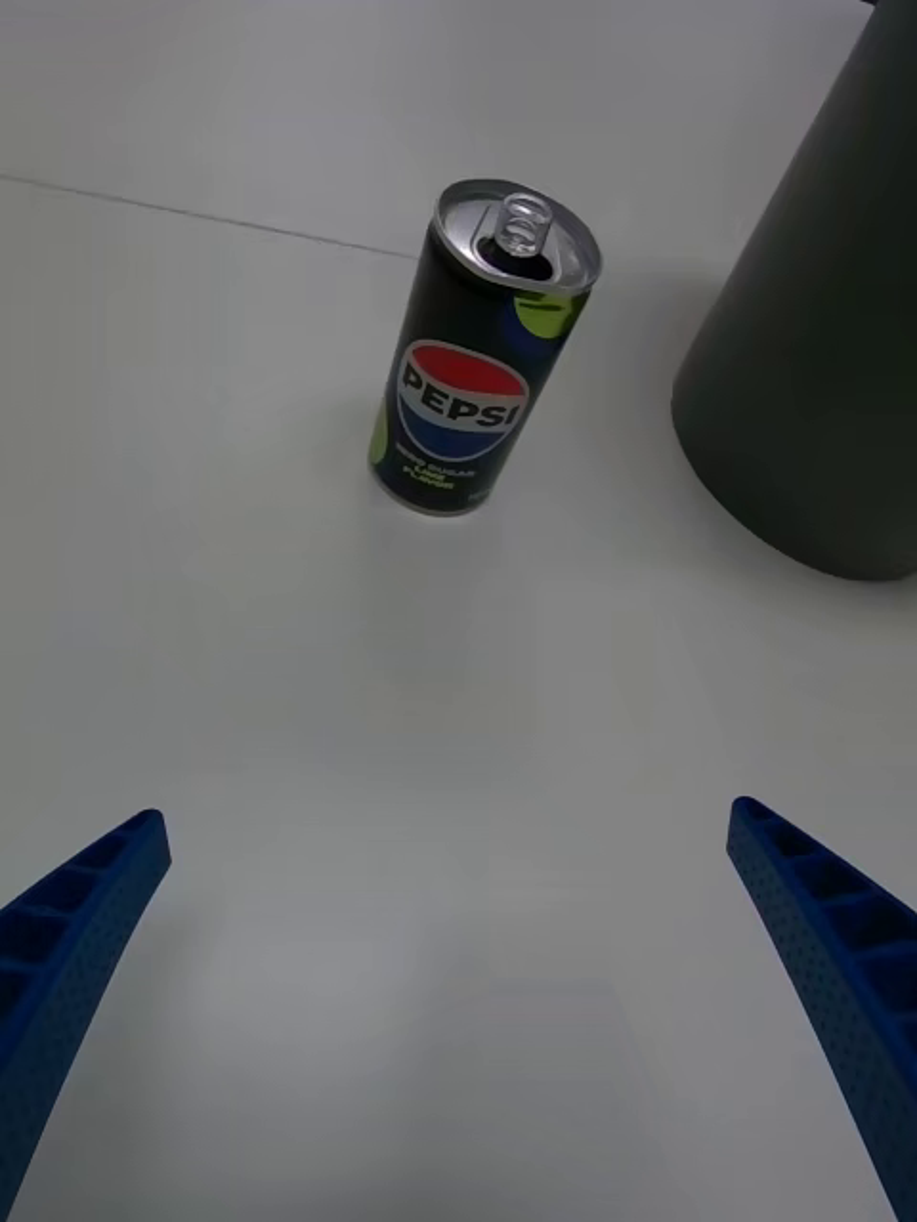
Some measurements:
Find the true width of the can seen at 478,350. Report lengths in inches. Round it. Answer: 2
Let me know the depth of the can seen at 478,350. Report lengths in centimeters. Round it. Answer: 23
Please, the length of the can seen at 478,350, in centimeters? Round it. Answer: 12
